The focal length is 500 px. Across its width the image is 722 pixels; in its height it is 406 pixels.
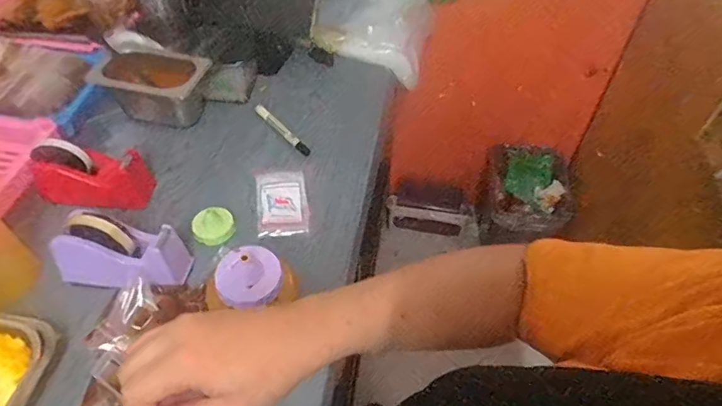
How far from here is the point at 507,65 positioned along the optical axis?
1339 mm

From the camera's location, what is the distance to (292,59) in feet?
3.203

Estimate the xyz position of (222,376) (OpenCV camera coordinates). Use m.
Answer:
(-0.079, 0.099, 0.284)

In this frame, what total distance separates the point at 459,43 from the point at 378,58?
45.4 cm

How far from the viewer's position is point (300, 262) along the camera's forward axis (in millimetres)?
751

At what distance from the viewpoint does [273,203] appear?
73.6cm

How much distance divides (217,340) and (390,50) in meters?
0.812

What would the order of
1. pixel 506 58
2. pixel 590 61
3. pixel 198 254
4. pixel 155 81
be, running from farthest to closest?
pixel 506 58 → pixel 590 61 → pixel 155 81 → pixel 198 254

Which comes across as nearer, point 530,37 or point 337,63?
point 337,63

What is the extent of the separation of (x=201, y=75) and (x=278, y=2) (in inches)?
9.38

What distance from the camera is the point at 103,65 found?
2.655 feet

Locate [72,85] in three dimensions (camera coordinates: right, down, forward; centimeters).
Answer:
(-49.4, -20.1, 85.2)

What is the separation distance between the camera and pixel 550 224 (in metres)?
1.376

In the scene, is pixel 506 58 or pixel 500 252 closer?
pixel 500 252

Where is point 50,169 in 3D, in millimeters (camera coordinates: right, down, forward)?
(-446, -48, 714)

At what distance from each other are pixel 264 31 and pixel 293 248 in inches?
19.09

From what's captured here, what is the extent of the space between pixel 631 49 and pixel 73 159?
45.27 inches

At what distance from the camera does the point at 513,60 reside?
51.73 inches

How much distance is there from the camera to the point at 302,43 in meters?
0.987

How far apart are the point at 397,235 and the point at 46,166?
3.738 ft

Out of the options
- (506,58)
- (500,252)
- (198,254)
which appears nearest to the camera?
(500,252)

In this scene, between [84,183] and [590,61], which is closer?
[84,183]

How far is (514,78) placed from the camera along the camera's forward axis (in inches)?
53.25
